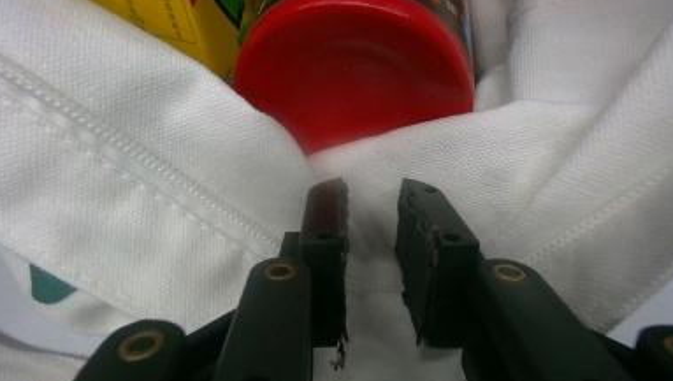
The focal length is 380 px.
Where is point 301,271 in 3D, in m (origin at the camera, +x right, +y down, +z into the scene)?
(-0.006, 0.013, 0.063)

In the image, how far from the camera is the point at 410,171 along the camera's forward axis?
0.354ft

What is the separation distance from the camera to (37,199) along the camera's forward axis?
87mm

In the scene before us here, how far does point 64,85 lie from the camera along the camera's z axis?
0.279 feet

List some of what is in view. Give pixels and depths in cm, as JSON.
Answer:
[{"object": "cloth", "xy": [371, 250], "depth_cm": 11.6}, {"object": "red-lidded jar", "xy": [355, 60], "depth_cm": 9.6}]

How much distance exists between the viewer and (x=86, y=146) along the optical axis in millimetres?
89

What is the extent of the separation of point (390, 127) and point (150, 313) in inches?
3.23

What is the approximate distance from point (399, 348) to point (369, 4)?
0.284 ft

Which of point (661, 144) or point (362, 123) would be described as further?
point (362, 123)

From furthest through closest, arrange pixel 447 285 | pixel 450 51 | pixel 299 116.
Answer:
pixel 299 116
pixel 450 51
pixel 447 285

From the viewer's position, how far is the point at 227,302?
0.099 metres

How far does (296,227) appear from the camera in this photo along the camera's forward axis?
0.108 metres

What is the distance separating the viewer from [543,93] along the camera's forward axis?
103 millimetres

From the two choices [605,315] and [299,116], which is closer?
[605,315]

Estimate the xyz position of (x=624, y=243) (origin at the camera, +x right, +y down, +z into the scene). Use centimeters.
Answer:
(6.6, 1.2, 8.7)

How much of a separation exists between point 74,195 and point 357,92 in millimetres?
75

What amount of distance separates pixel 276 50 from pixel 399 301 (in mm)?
75

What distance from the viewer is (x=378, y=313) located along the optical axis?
10.7 cm
